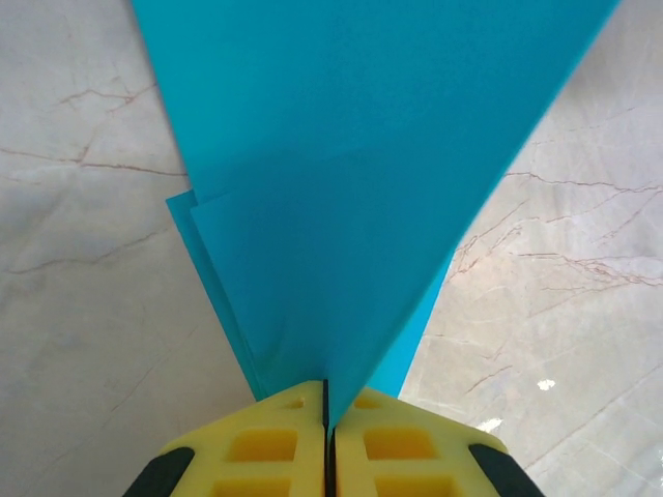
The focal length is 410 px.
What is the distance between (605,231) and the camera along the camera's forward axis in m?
0.139

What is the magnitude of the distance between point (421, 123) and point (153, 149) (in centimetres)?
6.2

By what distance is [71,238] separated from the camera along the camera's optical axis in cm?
7.1

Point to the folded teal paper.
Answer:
(363,186)

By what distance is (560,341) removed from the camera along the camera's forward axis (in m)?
0.134

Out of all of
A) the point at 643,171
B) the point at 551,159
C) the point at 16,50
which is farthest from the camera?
the point at 643,171

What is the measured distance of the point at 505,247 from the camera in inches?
4.65

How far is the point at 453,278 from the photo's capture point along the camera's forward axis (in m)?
0.110

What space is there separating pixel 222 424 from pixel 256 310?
24 millimetres

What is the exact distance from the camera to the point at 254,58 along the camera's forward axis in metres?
0.082

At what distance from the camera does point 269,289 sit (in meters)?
0.087

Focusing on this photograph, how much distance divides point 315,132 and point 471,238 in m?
0.054

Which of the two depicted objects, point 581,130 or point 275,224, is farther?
point 581,130

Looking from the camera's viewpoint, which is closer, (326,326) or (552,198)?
(326,326)

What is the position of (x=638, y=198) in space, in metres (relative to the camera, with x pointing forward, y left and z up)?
(0.147, -0.114, 0.019)

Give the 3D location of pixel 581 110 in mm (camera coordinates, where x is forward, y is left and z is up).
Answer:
(129, -82, 45)

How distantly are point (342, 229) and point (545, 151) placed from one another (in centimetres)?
7.4

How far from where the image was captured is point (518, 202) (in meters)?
0.119
